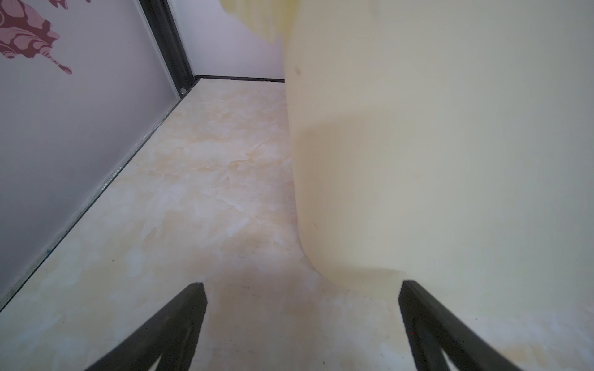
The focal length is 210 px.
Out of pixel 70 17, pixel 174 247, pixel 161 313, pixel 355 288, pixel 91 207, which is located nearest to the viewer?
pixel 161 313

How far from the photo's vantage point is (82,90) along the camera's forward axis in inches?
10.56

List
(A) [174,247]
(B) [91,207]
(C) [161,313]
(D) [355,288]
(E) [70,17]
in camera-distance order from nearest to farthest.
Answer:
(C) [161,313]
(D) [355,288]
(A) [174,247]
(B) [91,207]
(E) [70,17]

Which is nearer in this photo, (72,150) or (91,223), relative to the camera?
(91,223)

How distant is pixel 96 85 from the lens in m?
0.284

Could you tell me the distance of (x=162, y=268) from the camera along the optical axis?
0.575 ft

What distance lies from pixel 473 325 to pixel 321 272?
4.53 inches

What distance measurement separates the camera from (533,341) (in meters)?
0.148

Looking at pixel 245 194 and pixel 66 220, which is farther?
pixel 66 220

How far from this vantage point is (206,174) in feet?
0.798

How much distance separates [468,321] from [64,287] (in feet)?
1.026

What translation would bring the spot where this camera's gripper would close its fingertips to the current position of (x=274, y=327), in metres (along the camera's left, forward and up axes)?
(0.018, 0.056, -0.051)

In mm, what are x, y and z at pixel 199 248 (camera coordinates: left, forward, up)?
(91, 187, -61)

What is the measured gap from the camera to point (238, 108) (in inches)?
13.28

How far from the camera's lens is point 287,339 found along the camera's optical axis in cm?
14.6

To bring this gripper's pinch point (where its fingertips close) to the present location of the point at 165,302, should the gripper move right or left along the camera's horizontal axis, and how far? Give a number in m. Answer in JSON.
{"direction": "left", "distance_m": 0.103}

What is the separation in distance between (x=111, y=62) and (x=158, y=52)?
3.41 inches

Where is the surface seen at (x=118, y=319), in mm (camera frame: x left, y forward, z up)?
(133, 152, -98)

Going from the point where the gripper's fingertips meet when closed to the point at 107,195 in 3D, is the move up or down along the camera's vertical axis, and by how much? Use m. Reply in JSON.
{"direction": "up", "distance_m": 0.032}

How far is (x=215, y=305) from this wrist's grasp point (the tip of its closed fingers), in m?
0.099

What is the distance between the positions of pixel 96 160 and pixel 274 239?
29.0cm

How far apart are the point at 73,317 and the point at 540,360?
329mm

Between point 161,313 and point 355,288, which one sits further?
point 355,288

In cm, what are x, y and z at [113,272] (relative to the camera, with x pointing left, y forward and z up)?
(15.5, 17.3, -7.5)

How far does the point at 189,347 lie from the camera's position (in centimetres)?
8.6

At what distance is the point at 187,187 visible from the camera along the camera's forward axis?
0.760 ft

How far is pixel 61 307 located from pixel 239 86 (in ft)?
1.115
